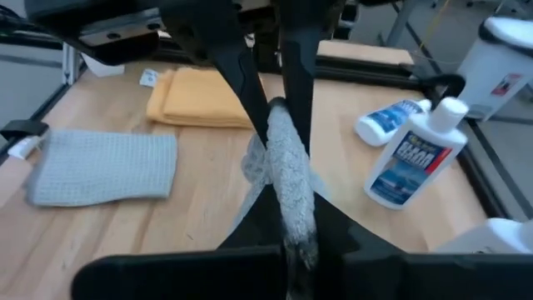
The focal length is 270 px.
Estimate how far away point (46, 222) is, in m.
0.31
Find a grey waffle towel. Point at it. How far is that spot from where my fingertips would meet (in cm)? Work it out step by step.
Where the fingertips would meet: pixel (293, 199), depth ~ 10.9 cm
Grey waffle towel: pixel (98, 167), depth ~ 34.9 cm
Ahead = object depth - fingertip depth = 34.9 - 10.9 = 24.0 cm
Right of the fingertips ~ -23.1 cm
Down from the fingertips ~ -0.1 cm
Total distance = sqrt(ahead**2 + right**2 + down**2) = sqrt(24.0**2 + (-23.1)**2 + (-0.1)**2) = 33.3 cm
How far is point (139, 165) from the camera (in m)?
0.36
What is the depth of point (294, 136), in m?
0.11
